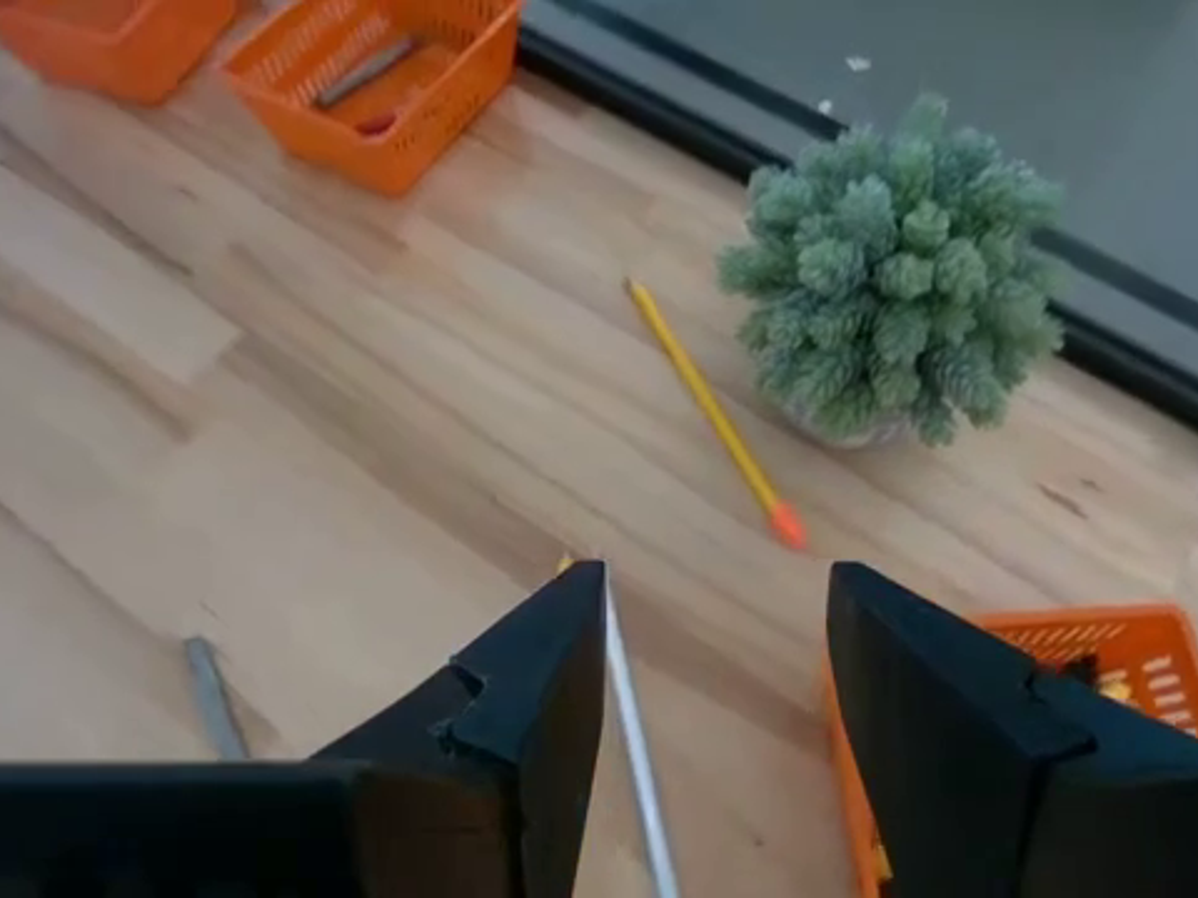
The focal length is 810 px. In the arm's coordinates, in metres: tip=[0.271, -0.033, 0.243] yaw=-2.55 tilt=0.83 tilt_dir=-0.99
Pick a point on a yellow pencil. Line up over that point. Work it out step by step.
Yellow pencil: at (710, 415)
Where the gripper would land: (667, 778)
Offset right in the image ≈ 0.023 m
Offset up in the image ≈ 0.175 m
Image right, in the arm's axes = (cos(yaw), sin(yaw)) = (cos(-2.55), sin(-2.55)) = (-0.830, -0.558)
Image up, in the arm's axes = (-sin(yaw), cos(yaw)) = (0.558, -0.830)
Move = offset right × image right + offset up × image up = 0.023 × (-0.830, -0.558) + 0.175 × (0.558, -0.830) = (0.079, -0.158) m
Goal = tip + move = (0.271, -0.033) + (0.079, -0.158) = (0.350, -0.191) m
Distance to move = √(0.079² + (-0.158)²) = 0.177 m
Lined up before the move (within 0.02 m)? 0.177 ≥ 0.02, so no
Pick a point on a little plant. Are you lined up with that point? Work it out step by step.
Little plant: at (894, 270)
Where the gripper would land: (667, 778)
Offset right in the image ≈ 0.084 m
Offset up in the image ≈ 0.169 m
Image right, in the arm's axes = (cos(yaw), sin(yaw)) = (cos(-2.55), sin(-2.55)) = (-0.830, -0.558)
Image up, in the arm's axes = (-sin(yaw), cos(yaw)) = (0.558, -0.830)
Move = offset right × image right + offset up × image up = 0.084 × (-0.830, -0.558) + 0.169 × (0.558, -0.830) = (0.025, -0.187) m
Goal = tip + move = (0.271, -0.033) + (0.025, -0.187) = (0.296, -0.220) m
Distance to move = √(0.025² + (-0.187)²) = 0.189 m
Lined up (within 0.02 m)? 0.189 ≥ 0.02, so no
